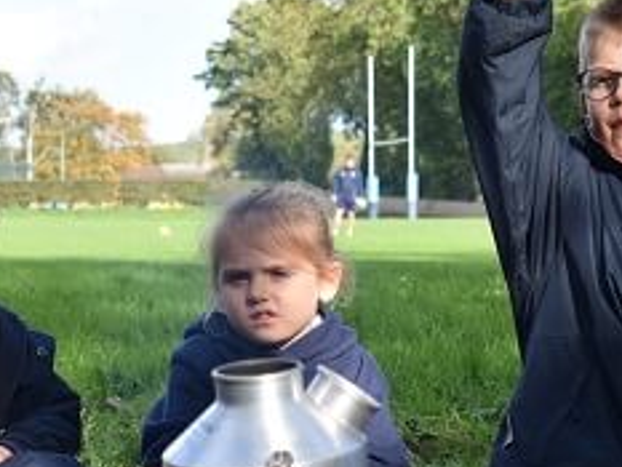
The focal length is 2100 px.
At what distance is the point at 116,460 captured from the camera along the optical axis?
6726 millimetres

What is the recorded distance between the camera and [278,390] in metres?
3.21

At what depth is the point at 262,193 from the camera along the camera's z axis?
5168mm

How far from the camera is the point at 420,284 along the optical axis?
16.1m

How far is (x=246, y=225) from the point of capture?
5066mm

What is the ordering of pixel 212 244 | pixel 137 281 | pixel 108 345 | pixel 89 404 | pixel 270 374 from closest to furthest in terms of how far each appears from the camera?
pixel 270 374, pixel 212 244, pixel 89 404, pixel 108 345, pixel 137 281

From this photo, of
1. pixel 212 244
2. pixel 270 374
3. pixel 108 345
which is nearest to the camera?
pixel 270 374

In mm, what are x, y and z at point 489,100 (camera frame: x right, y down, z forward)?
(450, -336, 5277)

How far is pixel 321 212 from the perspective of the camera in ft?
17.0

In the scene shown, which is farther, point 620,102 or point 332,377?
point 620,102

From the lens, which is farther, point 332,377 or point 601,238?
point 601,238

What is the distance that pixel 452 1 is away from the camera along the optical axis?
7554cm

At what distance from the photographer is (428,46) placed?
255ft

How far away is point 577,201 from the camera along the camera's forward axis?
5349 mm

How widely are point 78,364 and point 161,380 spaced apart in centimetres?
64

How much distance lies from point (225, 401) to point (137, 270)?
1644cm

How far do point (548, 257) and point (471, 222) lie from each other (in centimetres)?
5457

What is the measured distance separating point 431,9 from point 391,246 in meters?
45.9

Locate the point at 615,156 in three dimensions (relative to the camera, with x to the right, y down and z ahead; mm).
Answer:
(776, -198, 5333)

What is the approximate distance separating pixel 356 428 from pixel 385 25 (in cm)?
7703

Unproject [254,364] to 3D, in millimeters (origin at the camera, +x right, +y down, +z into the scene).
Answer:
(-87, 204, 3275)

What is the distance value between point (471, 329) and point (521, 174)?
5.44m
